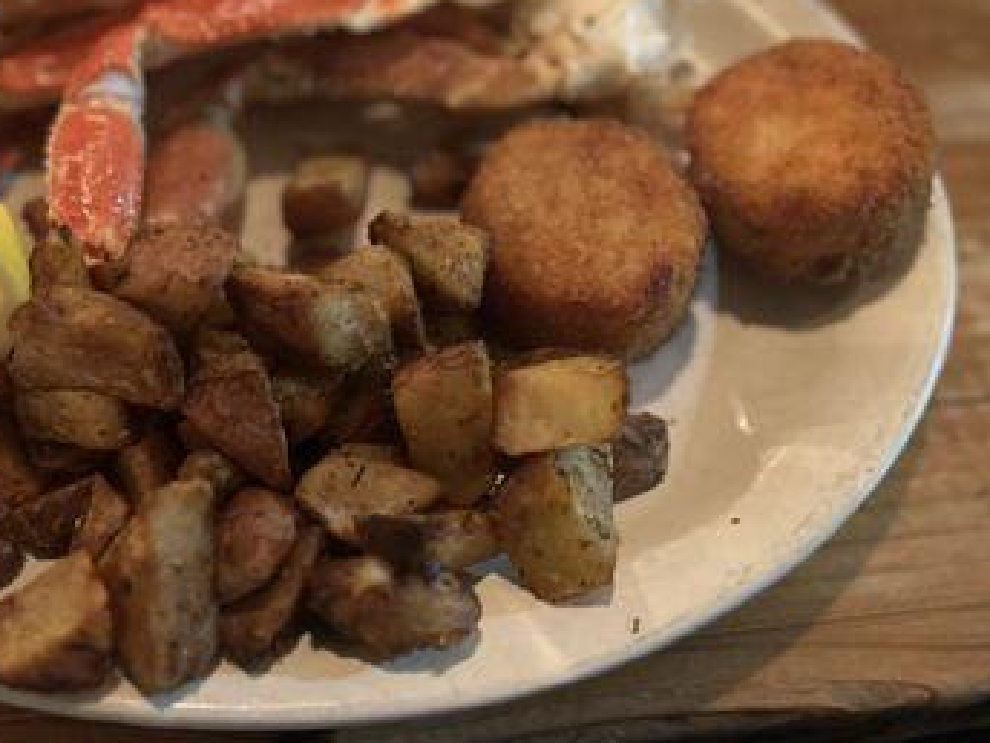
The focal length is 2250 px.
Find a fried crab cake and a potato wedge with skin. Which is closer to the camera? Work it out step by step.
Fried crab cake: pixel (813, 159), depth ≈ 54.6 cm
Potato wedge with skin: pixel (165, 588), depth ≈ 45.1 cm
Comparison: 45.1 < 54.6
Answer: potato wedge with skin
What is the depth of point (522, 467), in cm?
47.8
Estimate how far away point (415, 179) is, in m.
0.58
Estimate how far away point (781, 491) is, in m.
0.50
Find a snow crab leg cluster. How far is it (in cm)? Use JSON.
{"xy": [148, 12], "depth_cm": 57.6}
